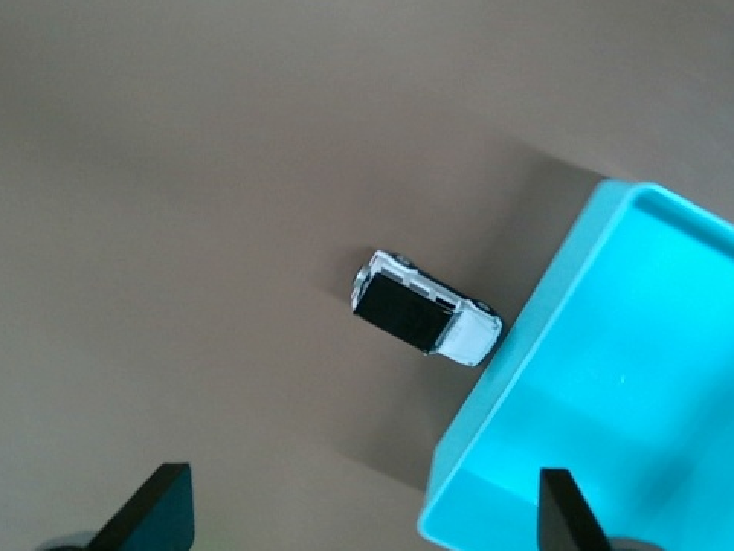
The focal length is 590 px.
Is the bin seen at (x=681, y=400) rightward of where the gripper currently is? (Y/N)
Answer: Y
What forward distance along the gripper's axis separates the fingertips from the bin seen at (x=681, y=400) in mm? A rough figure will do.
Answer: around 281 mm
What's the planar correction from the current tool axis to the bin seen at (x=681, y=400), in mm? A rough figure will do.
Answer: right by 223 mm and down by 78 mm
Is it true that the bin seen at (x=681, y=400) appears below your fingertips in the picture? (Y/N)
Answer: N
